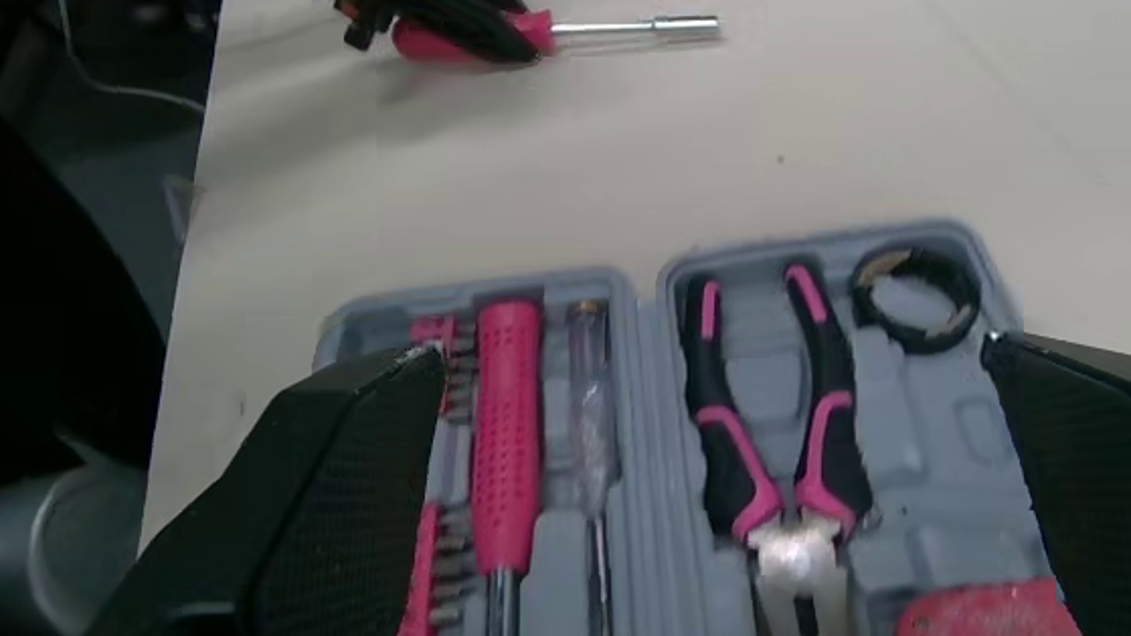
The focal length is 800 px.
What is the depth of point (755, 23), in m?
0.459
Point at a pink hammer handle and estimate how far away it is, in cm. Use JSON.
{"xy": [506, 434], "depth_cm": 26.8}
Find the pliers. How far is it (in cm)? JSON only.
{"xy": [794, 566], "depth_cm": 23.6}
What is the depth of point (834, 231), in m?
0.322
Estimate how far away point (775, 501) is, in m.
0.245
